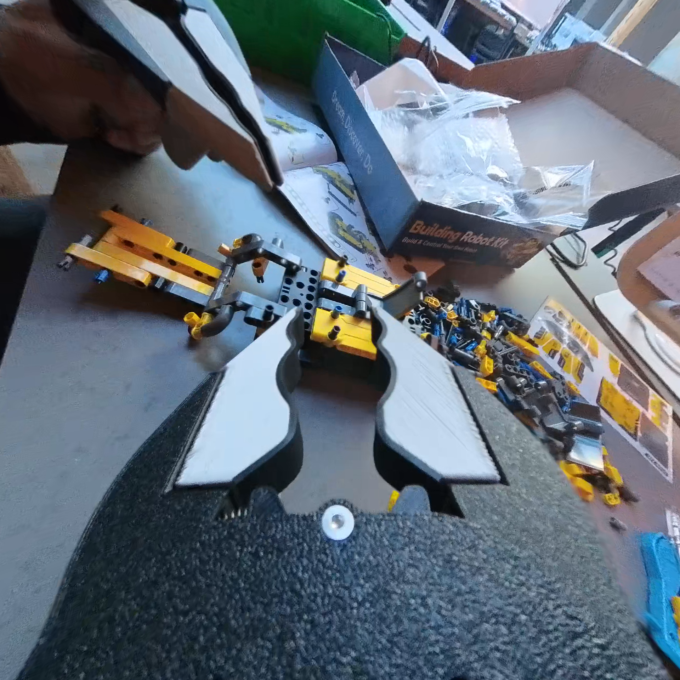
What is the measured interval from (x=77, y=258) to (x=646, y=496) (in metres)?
0.459

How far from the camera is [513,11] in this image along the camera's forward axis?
2.235 metres

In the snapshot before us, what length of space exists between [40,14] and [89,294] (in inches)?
6.01

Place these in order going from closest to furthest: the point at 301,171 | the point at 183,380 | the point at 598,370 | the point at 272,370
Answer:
1. the point at 272,370
2. the point at 183,380
3. the point at 301,171
4. the point at 598,370

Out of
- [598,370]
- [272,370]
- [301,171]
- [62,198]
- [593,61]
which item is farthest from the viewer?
[593,61]

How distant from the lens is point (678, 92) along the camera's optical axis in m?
0.380

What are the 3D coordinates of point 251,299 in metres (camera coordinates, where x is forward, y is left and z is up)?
(0.160, 0.050, 0.023)

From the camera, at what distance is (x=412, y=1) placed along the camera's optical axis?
2.732 metres

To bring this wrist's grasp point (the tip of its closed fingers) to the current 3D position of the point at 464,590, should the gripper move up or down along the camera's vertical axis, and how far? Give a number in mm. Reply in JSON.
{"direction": "down", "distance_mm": 52}

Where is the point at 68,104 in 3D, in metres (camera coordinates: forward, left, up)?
(0.184, 0.176, 0.152)

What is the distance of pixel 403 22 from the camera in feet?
2.191

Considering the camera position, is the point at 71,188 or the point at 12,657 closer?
the point at 12,657

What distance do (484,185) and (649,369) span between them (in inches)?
13.09

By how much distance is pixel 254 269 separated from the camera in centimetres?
19.2

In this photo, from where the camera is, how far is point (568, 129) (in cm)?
43.7

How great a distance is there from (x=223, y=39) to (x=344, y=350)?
20.4 cm

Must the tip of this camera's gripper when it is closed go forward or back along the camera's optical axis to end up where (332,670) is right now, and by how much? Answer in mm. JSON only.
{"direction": "back", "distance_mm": 116}

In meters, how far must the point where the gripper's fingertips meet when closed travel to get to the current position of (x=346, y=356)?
0.047

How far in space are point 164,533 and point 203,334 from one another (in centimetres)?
12.2

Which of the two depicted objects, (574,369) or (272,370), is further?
(574,369)

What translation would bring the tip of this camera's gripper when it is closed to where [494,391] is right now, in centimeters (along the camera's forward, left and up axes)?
(8.6, -13.0, -5.7)

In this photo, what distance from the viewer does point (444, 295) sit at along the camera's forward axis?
29.3cm

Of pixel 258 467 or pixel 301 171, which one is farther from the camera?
pixel 301 171

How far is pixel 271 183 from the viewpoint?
7.06 inches

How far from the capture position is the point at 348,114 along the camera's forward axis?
326 mm

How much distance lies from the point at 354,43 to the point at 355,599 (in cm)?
58.9

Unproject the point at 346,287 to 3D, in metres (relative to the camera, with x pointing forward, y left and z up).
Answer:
(0.199, -0.005, 0.036)
